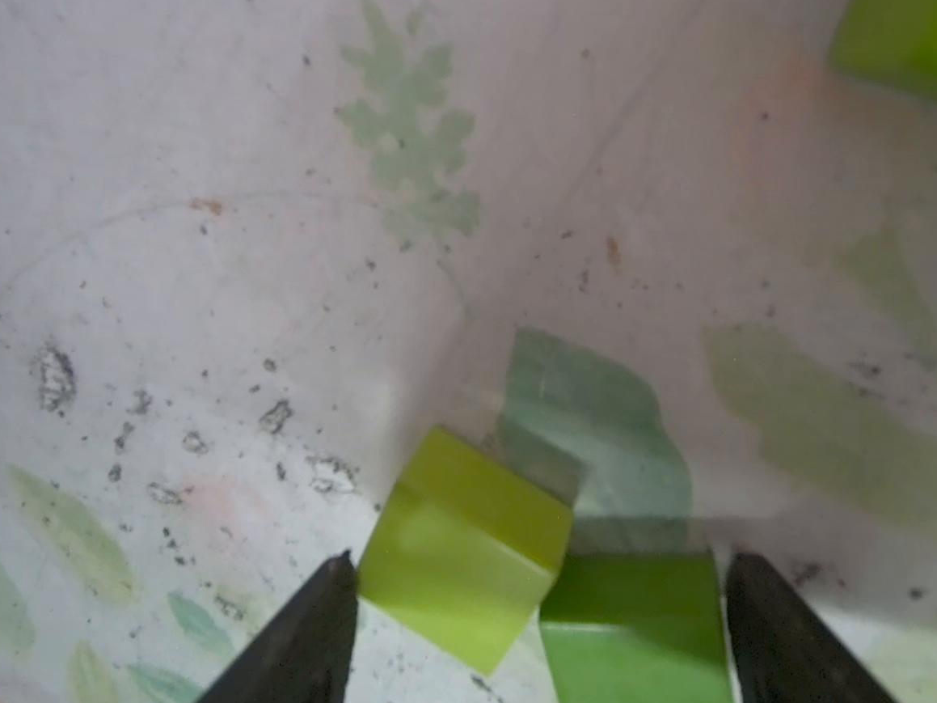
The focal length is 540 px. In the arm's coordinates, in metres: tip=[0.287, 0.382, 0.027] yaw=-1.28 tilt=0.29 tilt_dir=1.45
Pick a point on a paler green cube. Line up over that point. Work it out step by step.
Paler green cube: pixel (466, 562)
Where the gripper would land: (537, 588)
Offset right in the image ≈ -0.012 m
Offset up in the image ≈ 0.007 m
Image right, in the arm's axes = (cos(yaw), sin(yaw)) = (cos(-1.28), sin(-1.28)) = (0.287, -0.958)
Image up, in the arm's axes = (-sin(yaw), cos(yaw)) = (0.958, 0.287)
Move = offset right × image right + offset up × image up = -0.012 × (0.287, -0.958) + 0.007 × (0.958, 0.287) = (0.003, 0.014) m
Target = tip + move = (0.287, 0.382) + (0.003, 0.014) = (0.290, 0.396) m
Distance to move = √(0.003² + 0.014²) = 0.014 m
Already lined up (within 0.02 m)? 0.014 < 0.02, so yes
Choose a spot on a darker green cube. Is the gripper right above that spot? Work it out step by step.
Darker green cube: pixel (635, 637)
Where the gripper would land: (537, 588)
Offset right in the image ≈ 0.017 m
Offset up in the image ≈ -0.002 m
Image right, in the arm's axes = (cos(yaw), sin(yaw)) = (cos(-1.28), sin(-1.28)) = (0.287, -0.958)
Image up, in the arm's axes = (-sin(yaw), cos(yaw)) = (0.958, 0.287)
Move = offset right × image right + offset up × image up = 0.017 × (0.287, -0.958) + (-0.002) × (0.958, 0.287) = (0.003, -0.017) m
Target = tip + move = (0.287, 0.382) + (0.003, -0.017) = (0.290, 0.365) m
Distance to move = √(0.003² + (-0.017)²) = 0.017 m
Lined up (within 0.02 m)? 0.017 < 0.02, so yes
